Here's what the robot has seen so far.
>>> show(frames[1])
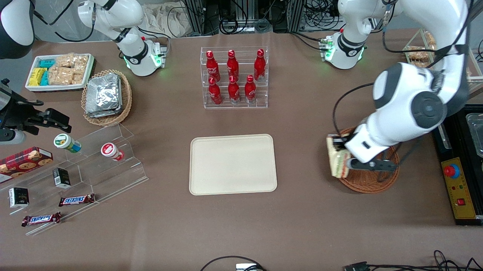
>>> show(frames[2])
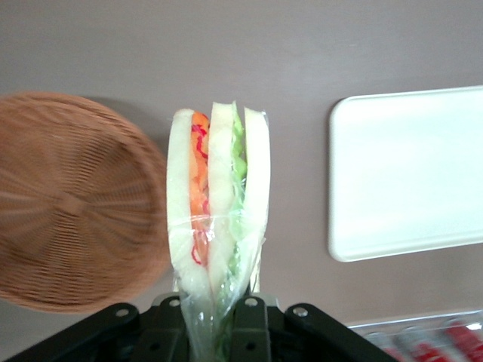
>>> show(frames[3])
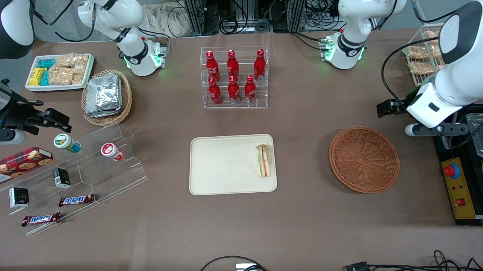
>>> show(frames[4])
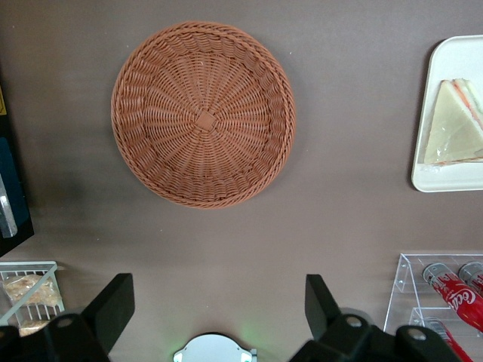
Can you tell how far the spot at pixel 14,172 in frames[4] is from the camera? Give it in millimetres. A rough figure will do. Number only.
515
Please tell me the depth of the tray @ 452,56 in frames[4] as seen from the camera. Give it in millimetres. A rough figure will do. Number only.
476
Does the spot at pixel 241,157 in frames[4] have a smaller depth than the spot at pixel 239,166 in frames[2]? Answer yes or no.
no
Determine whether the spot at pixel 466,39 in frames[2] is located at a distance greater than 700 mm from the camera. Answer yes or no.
no
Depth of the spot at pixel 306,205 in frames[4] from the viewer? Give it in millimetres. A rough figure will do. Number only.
572
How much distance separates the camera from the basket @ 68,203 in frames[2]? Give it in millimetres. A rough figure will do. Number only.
399
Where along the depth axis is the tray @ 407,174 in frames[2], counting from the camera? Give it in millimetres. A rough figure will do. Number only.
466
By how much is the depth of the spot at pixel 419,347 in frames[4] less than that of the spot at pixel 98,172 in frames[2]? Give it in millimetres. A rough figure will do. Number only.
303
